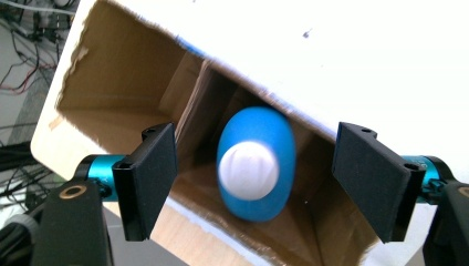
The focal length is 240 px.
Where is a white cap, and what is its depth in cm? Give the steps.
Pixel: (248, 166)
Opposite edges: (228, 150), (269, 191)
Span in the image = √((269 - 228)² + (191 - 150)²) = 58 px
Actual span ≈ 3.2 cm
Distance from the camera = focal length · actual span / span in the image = 240 · 3.2 / 58 = 13.2 cm
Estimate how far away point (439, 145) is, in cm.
27.9
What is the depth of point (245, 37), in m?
0.31
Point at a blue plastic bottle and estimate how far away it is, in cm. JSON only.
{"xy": [256, 154], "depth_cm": 12.7}
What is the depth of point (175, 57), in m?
0.31
